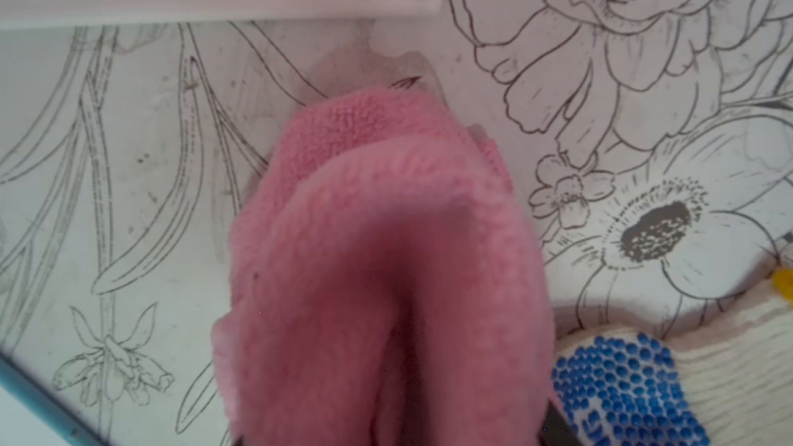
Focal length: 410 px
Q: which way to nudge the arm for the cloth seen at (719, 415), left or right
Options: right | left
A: right
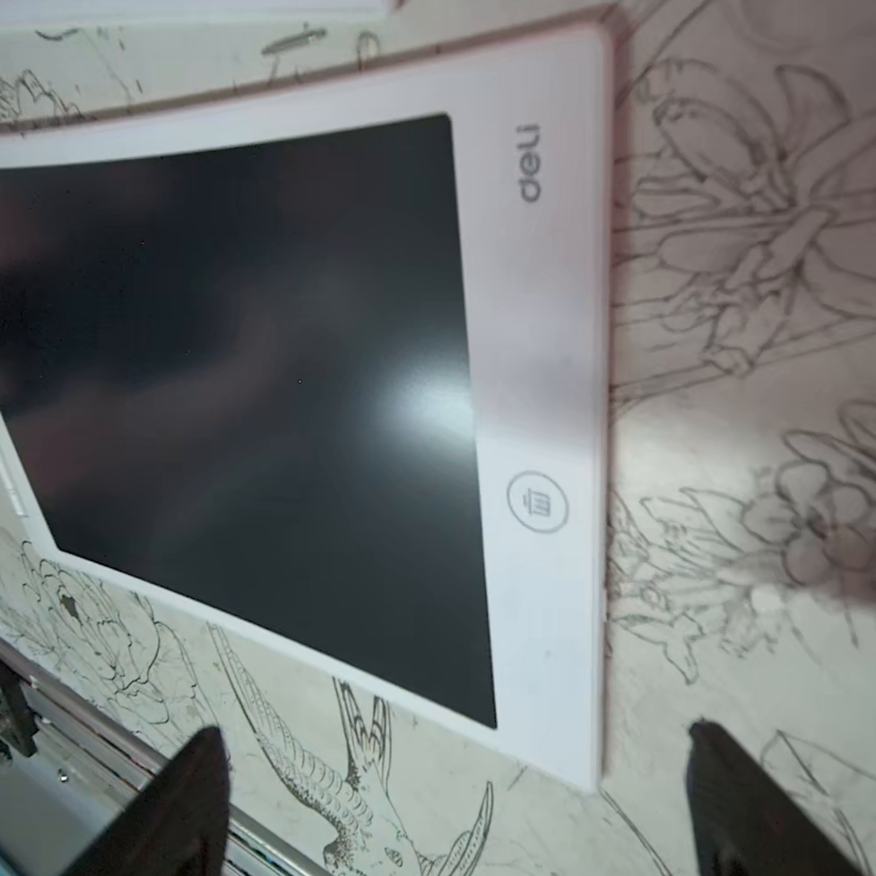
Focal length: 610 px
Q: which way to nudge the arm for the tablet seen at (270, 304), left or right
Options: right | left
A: left
